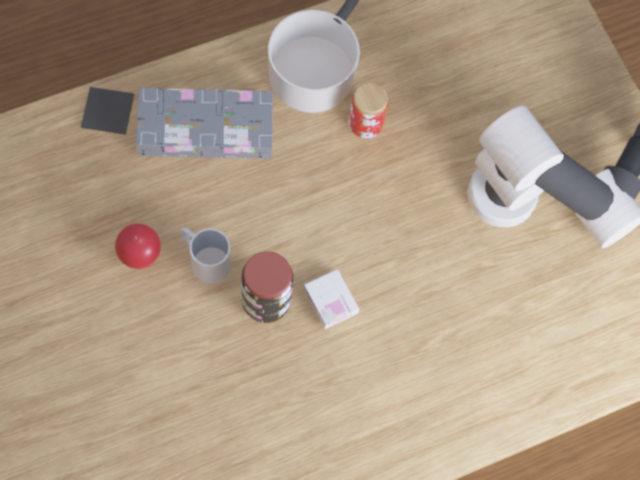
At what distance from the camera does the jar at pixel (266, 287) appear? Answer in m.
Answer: 2.13 metres
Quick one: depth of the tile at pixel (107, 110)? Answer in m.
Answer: 2.39 metres
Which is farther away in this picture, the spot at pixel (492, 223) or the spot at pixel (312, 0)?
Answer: The spot at pixel (312, 0)
